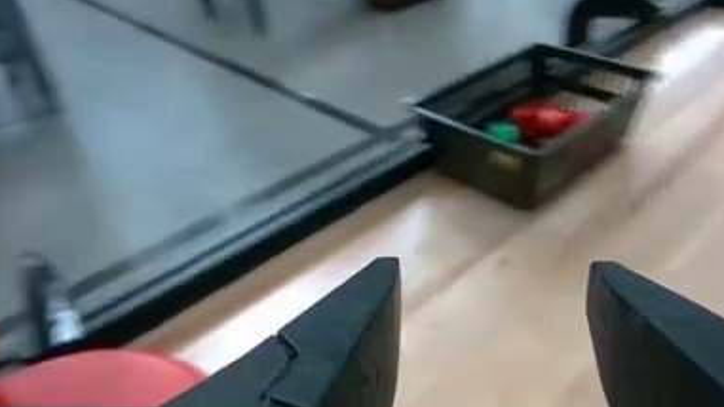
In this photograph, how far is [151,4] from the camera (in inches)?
171.03

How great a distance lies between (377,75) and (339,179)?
2574mm

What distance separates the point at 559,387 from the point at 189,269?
0.211 m

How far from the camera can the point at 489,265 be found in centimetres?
34.7

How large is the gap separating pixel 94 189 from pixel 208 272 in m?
2.129

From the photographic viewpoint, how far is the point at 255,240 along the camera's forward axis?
37.4 centimetres

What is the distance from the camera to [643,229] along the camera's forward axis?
1.158ft

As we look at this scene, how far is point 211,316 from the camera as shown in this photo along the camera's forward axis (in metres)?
0.344

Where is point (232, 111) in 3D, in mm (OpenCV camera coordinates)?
(-546, -398, 2735)

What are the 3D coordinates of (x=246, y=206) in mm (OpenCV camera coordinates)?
(-369, 8, 2069)

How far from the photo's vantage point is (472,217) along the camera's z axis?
1.269 feet

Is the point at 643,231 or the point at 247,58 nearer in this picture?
the point at 643,231

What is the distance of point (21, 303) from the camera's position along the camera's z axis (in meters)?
0.324

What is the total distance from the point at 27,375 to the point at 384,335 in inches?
10.13

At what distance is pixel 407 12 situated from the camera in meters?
3.671

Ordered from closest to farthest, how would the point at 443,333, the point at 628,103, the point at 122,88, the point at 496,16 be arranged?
1. the point at 443,333
2. the point at 628,103
3. the point at 122,88
4. the point at 496,16

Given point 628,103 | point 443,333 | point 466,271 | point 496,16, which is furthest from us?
point 496,16

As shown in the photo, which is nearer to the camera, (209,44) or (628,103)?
(628,103)

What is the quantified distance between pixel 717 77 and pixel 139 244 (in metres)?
1.779

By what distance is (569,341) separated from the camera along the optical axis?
0.291 m

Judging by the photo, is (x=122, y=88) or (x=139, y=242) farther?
(x=122, y=88)

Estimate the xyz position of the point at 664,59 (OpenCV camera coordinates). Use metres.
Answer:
(0.292, -0.139, 0.561)

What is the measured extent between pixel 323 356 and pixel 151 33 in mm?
4090
